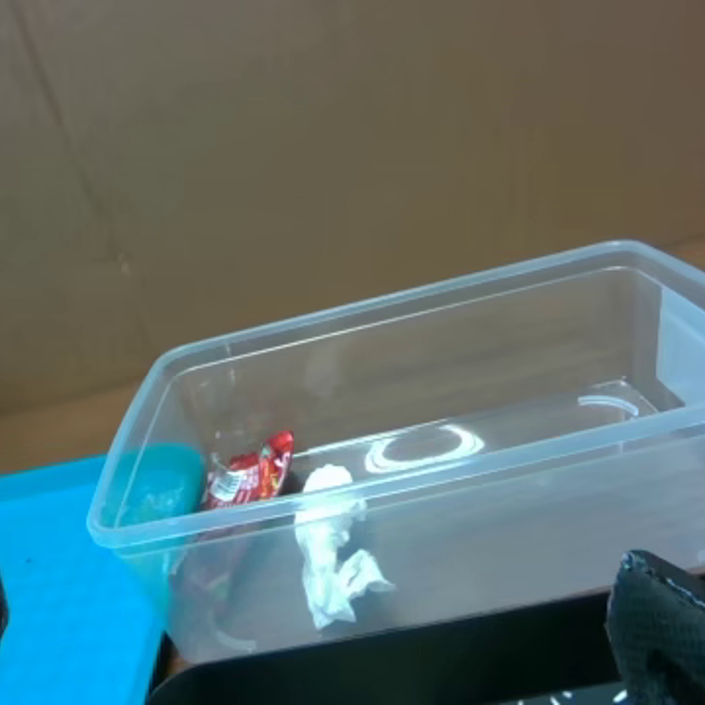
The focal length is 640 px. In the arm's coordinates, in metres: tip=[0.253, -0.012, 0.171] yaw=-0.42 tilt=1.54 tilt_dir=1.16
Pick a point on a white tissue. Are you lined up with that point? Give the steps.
White tissue: at (337, 584)
Going straight down, the gripper lands: below the image
Gap right in the image ≈ -0.024 m
Gap up in the image ≈ 0.142 m
Image right, in the arm's axes = (cos(yaw), sin(yaw)) = (cos(-0.42), sin(-0.42)) = (0.913, -0.408)
Image up, in the arm's axes = (-sin(yaw), cos(yaw)) = (0.408, 0.913)
Move = gap right × image right + gap up × image up = -0.024 × (0.913, -0.408) + 0.142 × (0.408, 0.913) = (0.036, 0.139) m
Goal = tip + move = (0.253, -0.012) + (0.036, 0.139) = (0.289, 0.127) m
Distance to move = √(0.036² + 0.139²) = 0.144 m
Lined up (within 0.02 m)? 0.144 ≥ 0.02, so no
